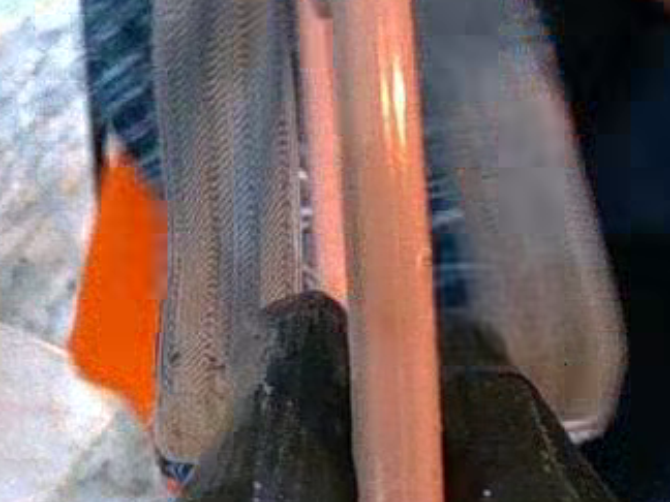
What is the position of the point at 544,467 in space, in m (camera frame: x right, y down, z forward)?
(0.016, 0.016, 0.063)

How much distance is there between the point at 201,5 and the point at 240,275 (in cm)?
4.9

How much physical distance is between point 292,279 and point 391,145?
0.237ft

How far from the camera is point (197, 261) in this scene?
14.3 centimetres

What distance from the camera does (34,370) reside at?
0.976 m

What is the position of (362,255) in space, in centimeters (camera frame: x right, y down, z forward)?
(0.2, 0.0, 6.6)

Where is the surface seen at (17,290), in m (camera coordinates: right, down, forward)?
(-0.405, 0.050, 1.058)

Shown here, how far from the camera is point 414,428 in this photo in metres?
0.064

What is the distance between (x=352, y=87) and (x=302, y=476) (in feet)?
0.098

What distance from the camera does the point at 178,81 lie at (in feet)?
0.502

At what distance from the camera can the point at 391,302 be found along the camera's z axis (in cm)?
6.5

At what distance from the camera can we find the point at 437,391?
66 mm

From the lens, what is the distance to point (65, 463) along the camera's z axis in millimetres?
894

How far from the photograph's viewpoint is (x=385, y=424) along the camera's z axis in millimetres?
64

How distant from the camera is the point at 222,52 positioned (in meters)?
0.152
